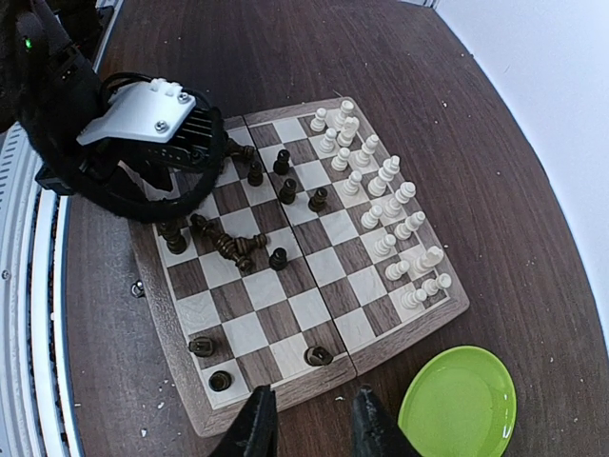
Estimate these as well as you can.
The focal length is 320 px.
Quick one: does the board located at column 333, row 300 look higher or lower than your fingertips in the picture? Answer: Higher
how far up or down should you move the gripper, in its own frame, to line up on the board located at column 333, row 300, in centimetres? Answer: Down 8.3 centimetres
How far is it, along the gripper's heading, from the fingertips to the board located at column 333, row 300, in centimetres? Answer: 16.4 centimetres
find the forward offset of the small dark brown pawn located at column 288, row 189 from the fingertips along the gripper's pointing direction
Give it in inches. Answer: 8.3 inches
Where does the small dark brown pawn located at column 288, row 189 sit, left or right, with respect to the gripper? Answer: Left
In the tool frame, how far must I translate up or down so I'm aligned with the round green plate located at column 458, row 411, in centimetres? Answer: Down 19.5 centimetres
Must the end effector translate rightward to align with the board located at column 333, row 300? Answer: Yes
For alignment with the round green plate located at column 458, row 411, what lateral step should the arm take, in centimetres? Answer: Right 15.0 centimetres
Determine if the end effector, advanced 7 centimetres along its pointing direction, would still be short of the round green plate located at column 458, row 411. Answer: Yes
